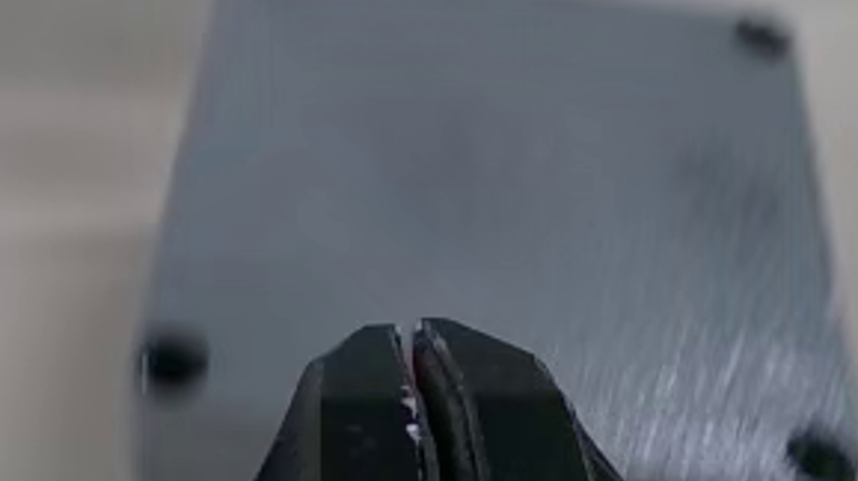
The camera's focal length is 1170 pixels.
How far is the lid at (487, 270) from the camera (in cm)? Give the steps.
True size ≈ 7.8 cm
Edges: (153, 269), (836, 273)
Size in pixels = √((836 - 153)² + (273 - 269)²) = 683 px
Distance = focal length × true size / size in pixels = 1170 × 7.8 / 683 = 13.4 cm
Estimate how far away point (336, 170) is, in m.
0.136
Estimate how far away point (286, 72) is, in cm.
14.4
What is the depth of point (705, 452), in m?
0.123
